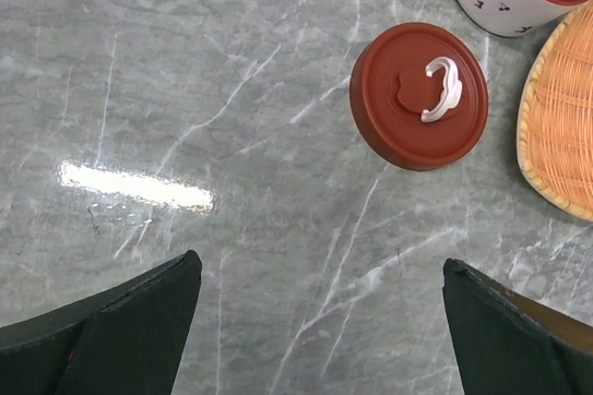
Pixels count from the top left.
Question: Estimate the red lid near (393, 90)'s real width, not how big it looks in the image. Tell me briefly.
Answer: To grasp the red lid near (393, 90), the gripper must open about 11.3 cm.

